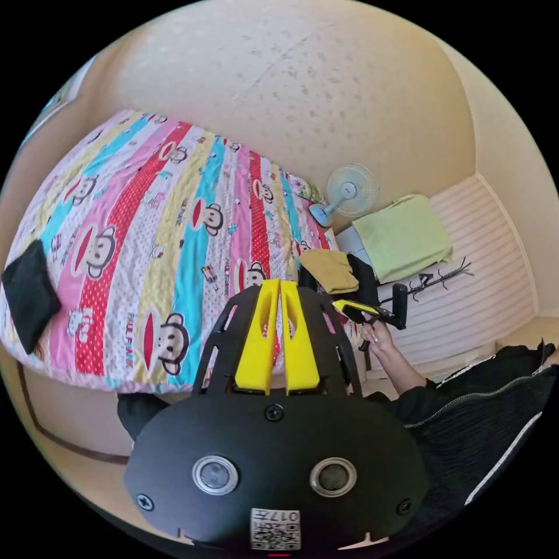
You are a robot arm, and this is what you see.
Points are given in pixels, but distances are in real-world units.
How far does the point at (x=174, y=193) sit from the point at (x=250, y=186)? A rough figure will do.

roughly 57 centimeters

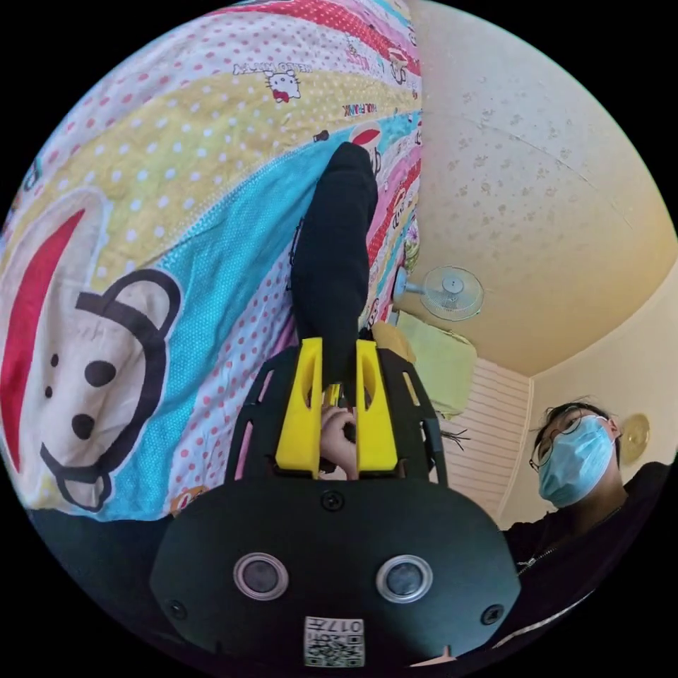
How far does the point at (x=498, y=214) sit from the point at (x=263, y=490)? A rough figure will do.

roughly 173 centimeters

